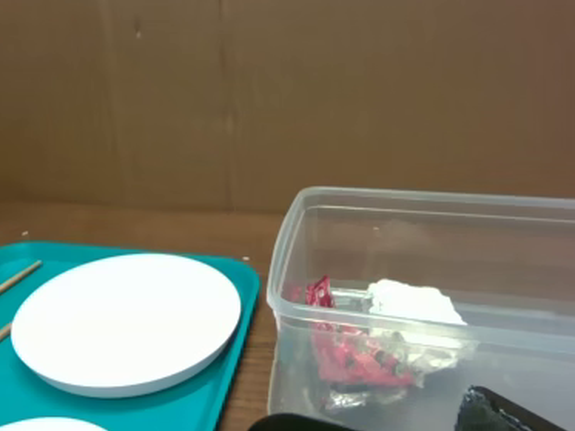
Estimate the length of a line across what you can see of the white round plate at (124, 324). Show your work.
Real size ~ 18.0 cm
Opposite edges: (13, 325), (236, 325)
Size in the image = 236 - 13 = 223 px
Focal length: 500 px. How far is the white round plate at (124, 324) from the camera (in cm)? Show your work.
Depth = focal length * real size / size in the image = 500 * 18.0 / 223 = 40.4 cm
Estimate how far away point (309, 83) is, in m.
0.555
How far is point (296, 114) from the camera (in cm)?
57.4
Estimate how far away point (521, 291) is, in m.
0.410
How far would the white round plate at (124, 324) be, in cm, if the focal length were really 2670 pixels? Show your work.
Depth = focal length * real size / size in the image = 2670 * 18.0 / 223 = 215.5 cm
